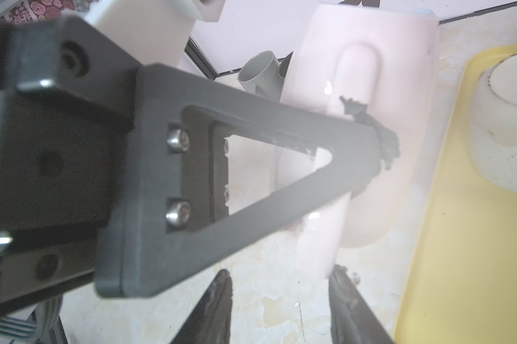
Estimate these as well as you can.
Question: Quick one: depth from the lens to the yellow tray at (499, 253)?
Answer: 20.6 cm.

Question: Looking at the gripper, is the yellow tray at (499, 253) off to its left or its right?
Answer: Right.

